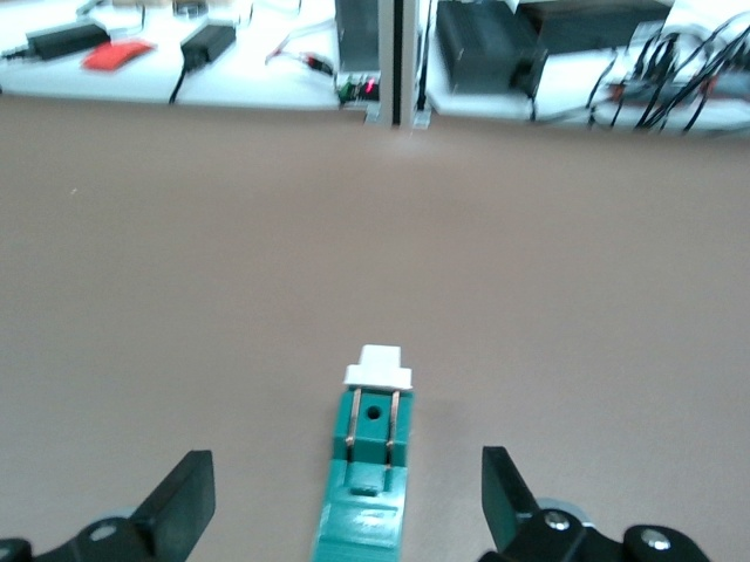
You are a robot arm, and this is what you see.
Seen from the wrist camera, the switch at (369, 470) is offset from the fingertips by 5 millimetres right.
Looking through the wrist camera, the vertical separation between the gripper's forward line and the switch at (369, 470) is 42 millimetres down.
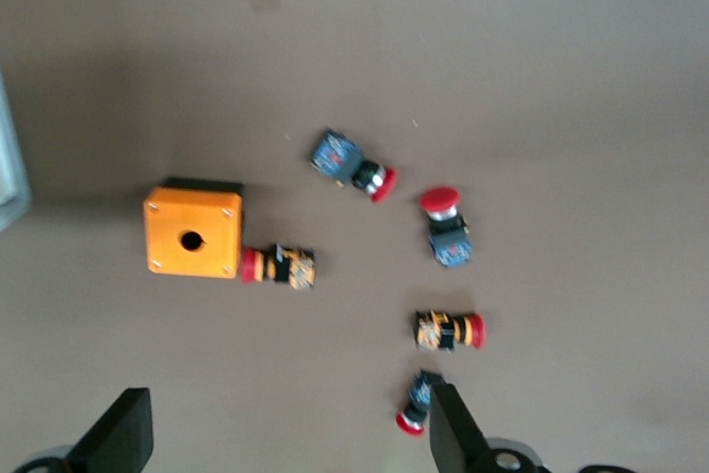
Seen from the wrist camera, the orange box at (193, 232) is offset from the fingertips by 108 millimetres left.
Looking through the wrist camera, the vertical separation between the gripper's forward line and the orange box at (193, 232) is 26 millimetres up.
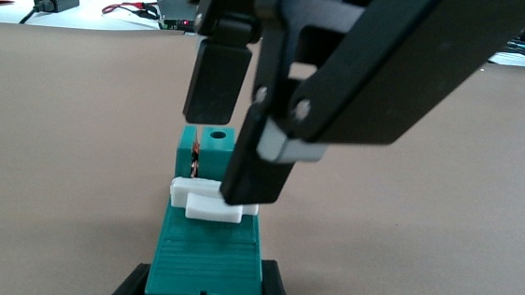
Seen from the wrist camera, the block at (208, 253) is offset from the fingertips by 3 millimetres right.
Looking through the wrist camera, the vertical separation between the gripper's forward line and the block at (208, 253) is 22 millimetres up.
